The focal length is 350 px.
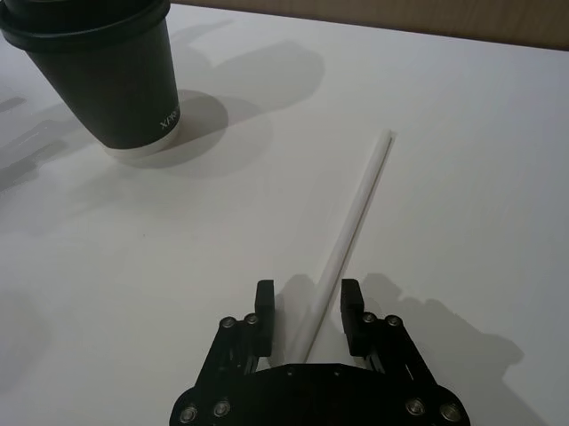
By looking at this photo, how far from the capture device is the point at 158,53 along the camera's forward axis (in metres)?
0.203

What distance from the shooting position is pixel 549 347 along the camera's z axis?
17.3 centimetres

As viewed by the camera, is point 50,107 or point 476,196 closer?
point 476,196

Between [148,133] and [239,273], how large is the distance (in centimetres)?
11.7

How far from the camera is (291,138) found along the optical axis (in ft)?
0.864

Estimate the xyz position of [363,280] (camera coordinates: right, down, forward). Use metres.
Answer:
(0.042, 0.037, 0.192)

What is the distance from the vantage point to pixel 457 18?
0.343 metres

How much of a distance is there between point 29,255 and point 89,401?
9.9 centimetres

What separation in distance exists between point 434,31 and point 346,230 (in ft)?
0.899

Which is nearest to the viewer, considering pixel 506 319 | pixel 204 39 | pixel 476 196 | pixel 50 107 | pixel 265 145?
pixel 506 319

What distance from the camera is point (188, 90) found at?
30.3cm

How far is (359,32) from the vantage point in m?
0.363

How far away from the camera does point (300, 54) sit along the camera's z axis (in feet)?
1.104

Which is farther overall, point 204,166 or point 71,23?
point 204,166

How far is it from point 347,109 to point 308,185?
0.292 ft

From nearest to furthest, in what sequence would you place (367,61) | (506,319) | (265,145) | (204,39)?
(506,319) < (265,145) < (367,61) < (204,39)

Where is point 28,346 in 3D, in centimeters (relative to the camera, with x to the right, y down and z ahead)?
(-12.8, 6.6, 17.1)

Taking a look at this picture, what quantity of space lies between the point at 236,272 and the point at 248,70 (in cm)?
20.8

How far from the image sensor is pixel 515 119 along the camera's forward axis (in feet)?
0.903

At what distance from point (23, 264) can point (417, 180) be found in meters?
0.249

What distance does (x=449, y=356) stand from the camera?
6.66 inches

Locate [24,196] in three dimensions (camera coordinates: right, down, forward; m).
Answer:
(-0.175, -0.011, 0.231)

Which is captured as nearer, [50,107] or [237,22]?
[50,107]
